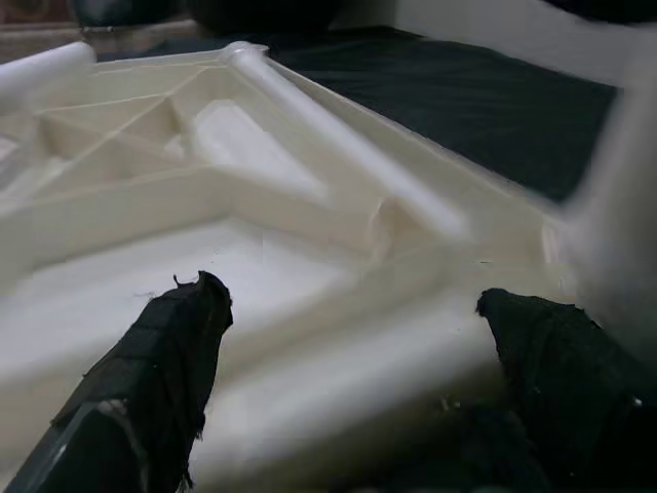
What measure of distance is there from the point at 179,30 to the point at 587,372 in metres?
0.89

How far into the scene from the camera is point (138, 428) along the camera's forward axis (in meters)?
0.06

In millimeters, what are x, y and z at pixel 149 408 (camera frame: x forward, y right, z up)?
(63, -28, -24)

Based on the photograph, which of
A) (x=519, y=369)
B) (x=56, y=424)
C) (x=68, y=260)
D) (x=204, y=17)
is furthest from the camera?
(x=204, y=17)

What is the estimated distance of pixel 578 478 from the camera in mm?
68

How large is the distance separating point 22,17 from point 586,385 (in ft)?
3.92

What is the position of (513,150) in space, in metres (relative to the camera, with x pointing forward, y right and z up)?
(0.331, 0.142, 0.077)

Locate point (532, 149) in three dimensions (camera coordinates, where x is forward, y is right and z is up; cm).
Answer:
(33.3, 15.8, 7.8)

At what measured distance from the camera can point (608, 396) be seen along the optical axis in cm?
6.3

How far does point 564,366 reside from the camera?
72 millimetres

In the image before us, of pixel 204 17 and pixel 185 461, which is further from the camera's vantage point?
pixel 204 17

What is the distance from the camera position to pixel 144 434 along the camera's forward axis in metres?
0.06

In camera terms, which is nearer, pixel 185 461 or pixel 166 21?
pixel 185 461

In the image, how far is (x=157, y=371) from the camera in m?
0.07

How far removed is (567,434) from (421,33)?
89.6 centimetres

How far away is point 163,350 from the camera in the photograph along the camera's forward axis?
0.07 metres

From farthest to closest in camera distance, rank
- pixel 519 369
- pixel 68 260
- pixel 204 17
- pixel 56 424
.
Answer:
pixel 204 17, pixel 68 260, pixel 519 369, pixel 56 424

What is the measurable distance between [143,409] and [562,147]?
1.193 ft

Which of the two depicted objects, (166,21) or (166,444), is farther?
(166,21)

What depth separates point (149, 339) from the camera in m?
0.07

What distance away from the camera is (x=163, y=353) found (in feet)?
0.22

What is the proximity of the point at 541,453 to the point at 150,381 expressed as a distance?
0.226ft
